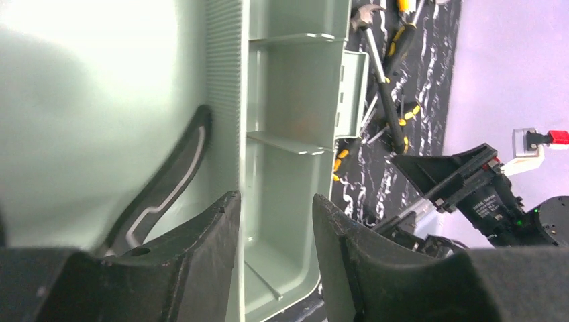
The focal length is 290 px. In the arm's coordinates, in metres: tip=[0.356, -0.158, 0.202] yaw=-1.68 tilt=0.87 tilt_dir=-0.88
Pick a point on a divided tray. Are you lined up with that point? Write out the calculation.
Divided tray: pixel (288, 168)
Where the gripper would land if lowered vertically: (223, 172)
Offset right in the image ≈ 0.122 m
Offset up in the image ≈ -0.040 m
Image right, in the arm's axes = (cos(yaw), sin(yaw)) = (cos(-1.68), sin(-1.68)) = (-0.109, -0.994)
Image up, in the arm's axes = (-sin(yaw), cos(yaw)) = (0.994, -0.109)
Move = offset right * image right + offset up * image up = 0.122 * (-0.109, -0.994) + (-0.040) * (0.994, -0.109) = (-0.053, -0.117) m
Target = tip + move = (0.356, -0.158) + (-0.053, -0.117) = (0.303, -0.275) m
Distance to move = sqrt((-0.053)^2 + (-0.117)^2) = 0.128 m
Lined up (within 0.02 m)? 0.128 >= 0.02, so no
